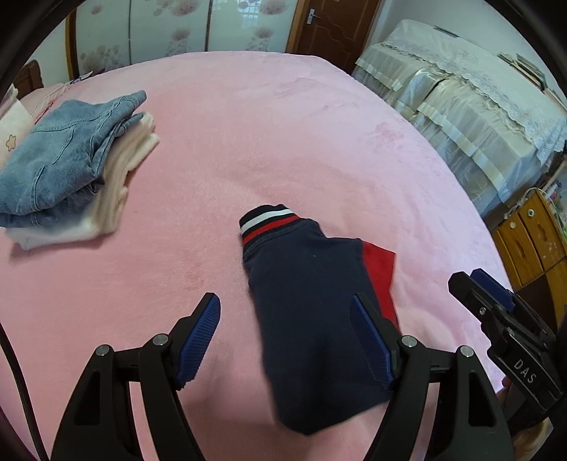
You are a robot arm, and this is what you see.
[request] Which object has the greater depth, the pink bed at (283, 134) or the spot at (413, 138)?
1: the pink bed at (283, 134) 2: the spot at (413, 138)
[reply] 2: the spot at (413, 138)
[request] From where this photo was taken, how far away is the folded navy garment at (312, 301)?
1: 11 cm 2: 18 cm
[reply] 2: 18 cm
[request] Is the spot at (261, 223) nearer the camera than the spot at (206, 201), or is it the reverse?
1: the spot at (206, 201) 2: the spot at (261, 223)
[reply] 2: the spot at (261, 223)
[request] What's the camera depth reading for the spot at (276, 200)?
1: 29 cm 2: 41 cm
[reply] 1: 29 cm
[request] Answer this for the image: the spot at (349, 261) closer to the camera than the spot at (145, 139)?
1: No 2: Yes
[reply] 2: Yes
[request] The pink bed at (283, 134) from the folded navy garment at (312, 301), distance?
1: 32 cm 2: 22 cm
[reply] 1: 32 cm
